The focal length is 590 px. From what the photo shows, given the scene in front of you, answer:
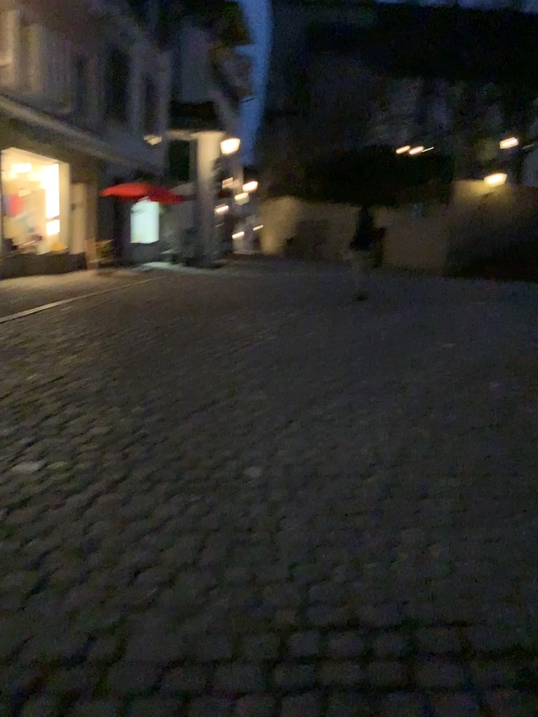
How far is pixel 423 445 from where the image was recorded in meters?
3.35

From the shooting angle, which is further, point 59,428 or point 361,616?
point 59,428

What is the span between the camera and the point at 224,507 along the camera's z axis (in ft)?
8.75

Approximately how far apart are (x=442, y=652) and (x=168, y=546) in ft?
3.59

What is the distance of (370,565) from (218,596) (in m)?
0.57

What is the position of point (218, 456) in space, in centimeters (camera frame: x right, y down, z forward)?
(-27, 58, 323)

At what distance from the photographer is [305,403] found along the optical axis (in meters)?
4.12

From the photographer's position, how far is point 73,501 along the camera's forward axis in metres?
2.75

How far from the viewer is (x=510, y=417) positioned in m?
3.80

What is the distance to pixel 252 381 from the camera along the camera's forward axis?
4707 mm

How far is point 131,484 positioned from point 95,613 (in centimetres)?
97

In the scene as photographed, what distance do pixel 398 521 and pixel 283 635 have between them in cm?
86

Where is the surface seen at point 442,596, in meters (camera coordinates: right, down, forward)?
(0.59, 0.84, 2.02)

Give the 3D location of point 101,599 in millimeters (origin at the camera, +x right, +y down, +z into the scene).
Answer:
(-572, 853, 2039)

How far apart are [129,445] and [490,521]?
196cm

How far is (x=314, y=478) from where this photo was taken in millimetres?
2932

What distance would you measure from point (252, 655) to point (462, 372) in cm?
363

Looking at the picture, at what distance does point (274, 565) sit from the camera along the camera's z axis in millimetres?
2213

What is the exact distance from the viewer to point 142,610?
198 cm
